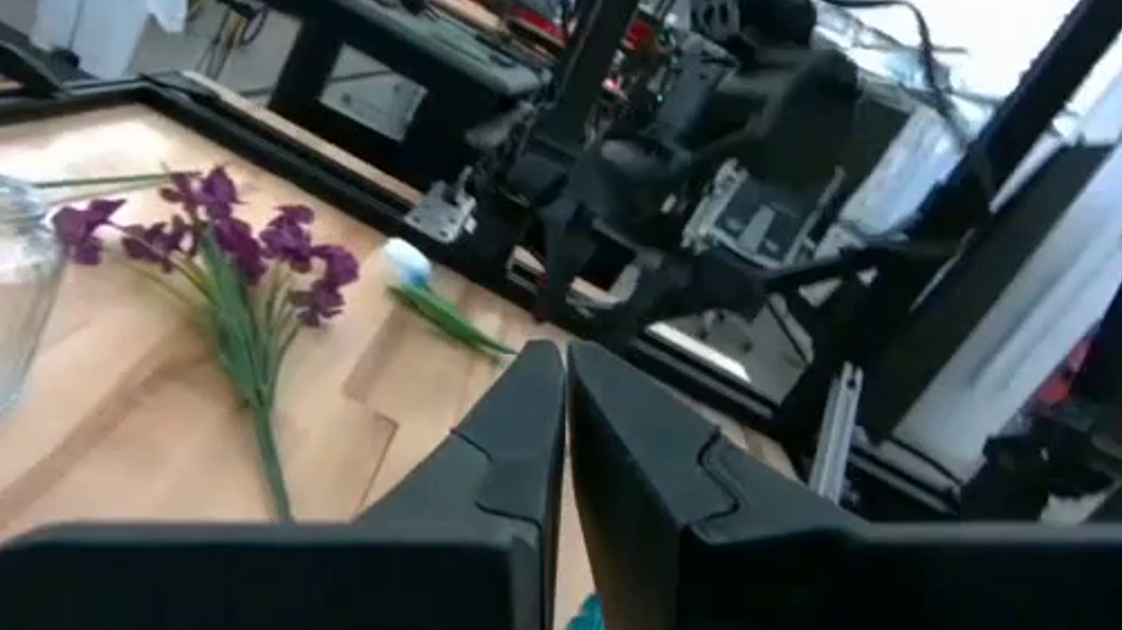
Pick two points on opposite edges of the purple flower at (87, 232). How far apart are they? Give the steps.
Real size ≈ 3.6 cm
Opposite edges: (87, 207), (87, 263)
Size in the image = 263 - 207 = 56 px
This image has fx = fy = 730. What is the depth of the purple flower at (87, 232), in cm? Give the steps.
Distance = focal length · real size / size in the image = 730 · 3.6 / 56 = 46.9 cm
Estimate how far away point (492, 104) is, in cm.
103.8
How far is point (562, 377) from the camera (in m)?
0.091
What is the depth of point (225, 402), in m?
0.392
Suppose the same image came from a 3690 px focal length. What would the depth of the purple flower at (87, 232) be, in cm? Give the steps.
Distance = focal length · real size / size in the image = 3690 · 3.6 / 56 = 237.2 cm
